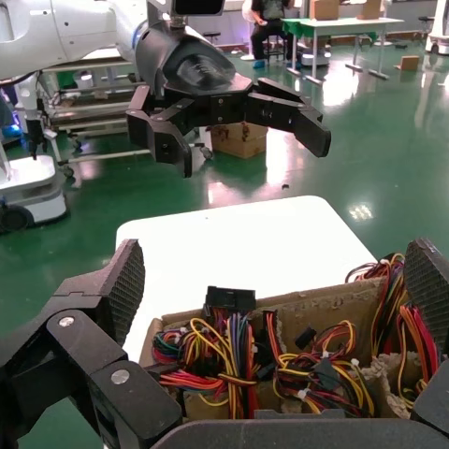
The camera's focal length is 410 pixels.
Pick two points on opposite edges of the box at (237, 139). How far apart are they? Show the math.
Physical size ≈ 41.6 cm
Opposite edges: (212, 137), (266, 142)
Size in the image = sqrt((266 - 212)^2 + (142 - 137)^2) = 54 px
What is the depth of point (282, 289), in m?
0.84
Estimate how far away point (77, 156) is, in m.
3.02
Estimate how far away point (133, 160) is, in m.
2.96
